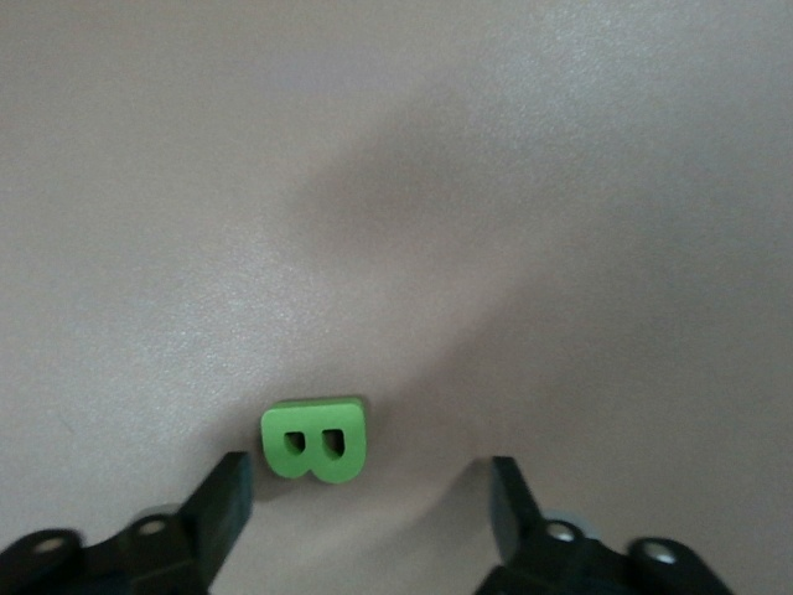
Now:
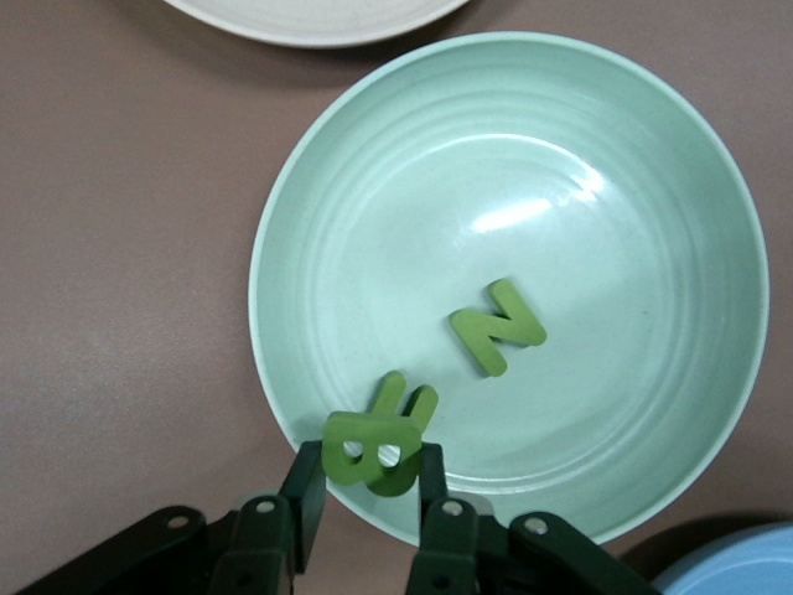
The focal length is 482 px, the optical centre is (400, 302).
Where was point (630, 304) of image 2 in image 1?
out of view
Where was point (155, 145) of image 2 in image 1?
out of view
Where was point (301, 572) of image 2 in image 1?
on the gripper
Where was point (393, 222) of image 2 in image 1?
out of view
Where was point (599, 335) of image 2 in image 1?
out of view
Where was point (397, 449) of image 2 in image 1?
moved
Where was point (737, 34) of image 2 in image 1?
out of view
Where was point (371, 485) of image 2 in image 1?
moved
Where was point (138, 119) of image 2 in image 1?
out of view
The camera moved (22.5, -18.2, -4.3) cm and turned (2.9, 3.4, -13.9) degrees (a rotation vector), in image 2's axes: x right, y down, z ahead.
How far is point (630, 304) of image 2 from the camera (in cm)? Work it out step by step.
Match in image 1: out of view, so can't triangulate
Estimated depth ≈ 20.6 cm
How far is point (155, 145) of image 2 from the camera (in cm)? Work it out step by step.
Match in image 1: out of view, so can't triangulate
Estimated depth ≈ 19.3 cm
